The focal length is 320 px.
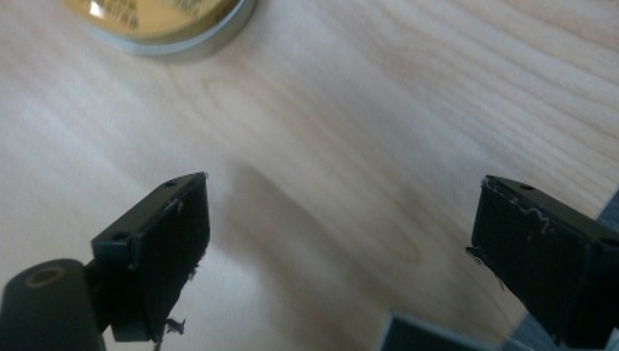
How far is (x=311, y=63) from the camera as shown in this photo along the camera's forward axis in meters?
0.123

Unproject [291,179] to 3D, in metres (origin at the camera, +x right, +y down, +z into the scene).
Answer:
(-0.007, 0.002, 0.122)

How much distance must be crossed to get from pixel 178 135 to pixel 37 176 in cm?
5.7

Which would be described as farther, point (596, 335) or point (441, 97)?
point (441, 97)

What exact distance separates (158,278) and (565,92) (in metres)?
0.154

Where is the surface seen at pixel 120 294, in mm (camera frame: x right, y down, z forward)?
(-37, 23, 62)

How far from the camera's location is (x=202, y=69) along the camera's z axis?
0.122 metres

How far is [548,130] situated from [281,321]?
127 millimetres

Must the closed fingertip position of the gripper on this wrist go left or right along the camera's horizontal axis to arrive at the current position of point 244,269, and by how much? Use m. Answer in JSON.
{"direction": "left", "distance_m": 0.033}

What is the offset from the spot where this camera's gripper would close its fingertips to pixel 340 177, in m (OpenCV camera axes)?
(0.003, -0.006, 0.010)

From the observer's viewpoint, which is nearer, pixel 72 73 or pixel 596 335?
pixel 596 335

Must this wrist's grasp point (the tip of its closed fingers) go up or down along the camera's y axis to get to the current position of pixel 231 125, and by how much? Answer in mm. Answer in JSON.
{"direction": "up", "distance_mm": 26}

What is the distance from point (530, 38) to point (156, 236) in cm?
14.8

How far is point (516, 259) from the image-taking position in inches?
2.99

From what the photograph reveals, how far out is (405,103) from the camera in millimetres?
123

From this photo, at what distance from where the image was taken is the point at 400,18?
12.3cm

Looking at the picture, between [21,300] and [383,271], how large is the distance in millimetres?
104

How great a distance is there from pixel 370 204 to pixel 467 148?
0.044 m

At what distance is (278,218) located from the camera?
4.78 inches

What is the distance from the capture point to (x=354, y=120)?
0.122m

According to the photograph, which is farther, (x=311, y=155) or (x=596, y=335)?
(x=311, y=155)

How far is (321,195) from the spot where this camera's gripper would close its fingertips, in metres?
0.010

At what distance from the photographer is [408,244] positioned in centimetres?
12.2

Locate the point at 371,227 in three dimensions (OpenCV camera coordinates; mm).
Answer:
(24, 20, 122)

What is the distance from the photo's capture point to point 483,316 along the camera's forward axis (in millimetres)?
122
